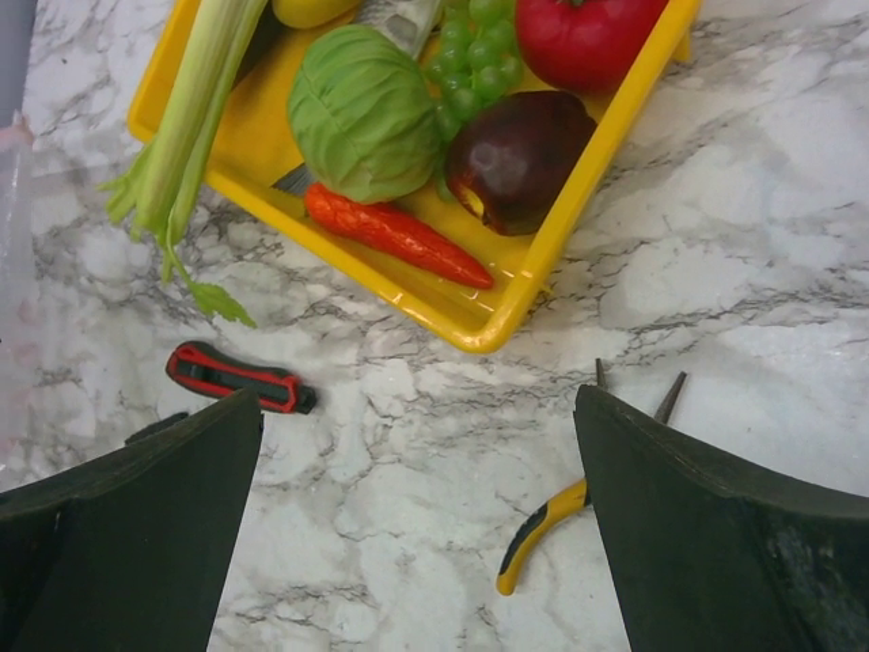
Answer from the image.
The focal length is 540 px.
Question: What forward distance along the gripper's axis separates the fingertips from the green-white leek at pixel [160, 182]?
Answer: 22.5 cm

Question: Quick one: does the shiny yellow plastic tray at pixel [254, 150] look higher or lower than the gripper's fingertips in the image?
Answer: Higher

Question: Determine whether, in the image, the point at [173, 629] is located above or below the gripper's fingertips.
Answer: Below

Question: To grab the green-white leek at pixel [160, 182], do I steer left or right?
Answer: Left

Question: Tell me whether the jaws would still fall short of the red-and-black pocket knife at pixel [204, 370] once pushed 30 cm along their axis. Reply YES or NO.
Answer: NO

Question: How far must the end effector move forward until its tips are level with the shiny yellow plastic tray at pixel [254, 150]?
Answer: 32.1 cm

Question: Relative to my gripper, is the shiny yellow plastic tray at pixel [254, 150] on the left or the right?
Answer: Left

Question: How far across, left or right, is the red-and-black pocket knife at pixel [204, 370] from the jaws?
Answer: Left by 17.9 cm

